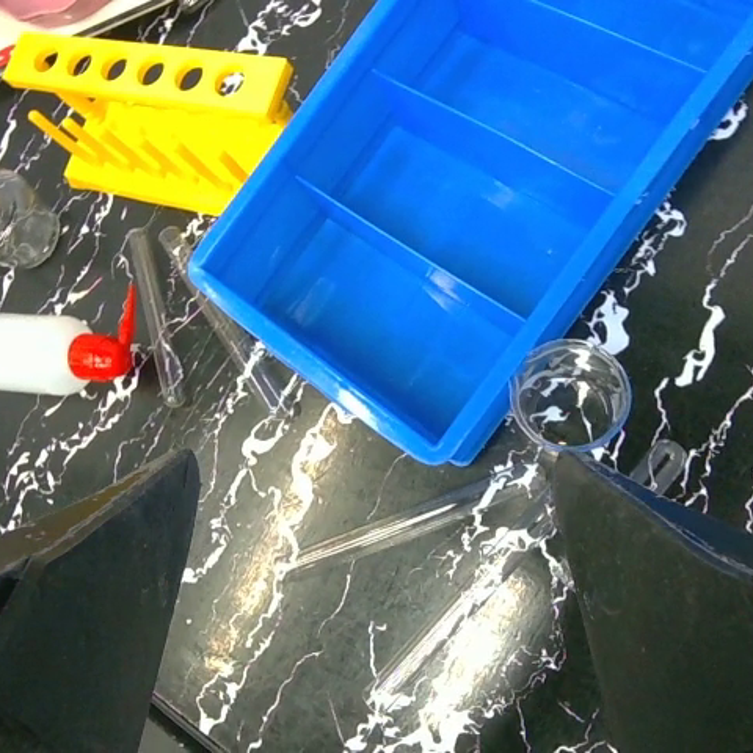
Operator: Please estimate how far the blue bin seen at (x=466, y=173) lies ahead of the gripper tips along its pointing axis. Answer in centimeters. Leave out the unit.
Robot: 29.3
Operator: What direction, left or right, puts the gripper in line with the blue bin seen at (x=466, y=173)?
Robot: right
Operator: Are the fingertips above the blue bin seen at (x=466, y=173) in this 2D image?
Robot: no
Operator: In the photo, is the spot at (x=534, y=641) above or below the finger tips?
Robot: below
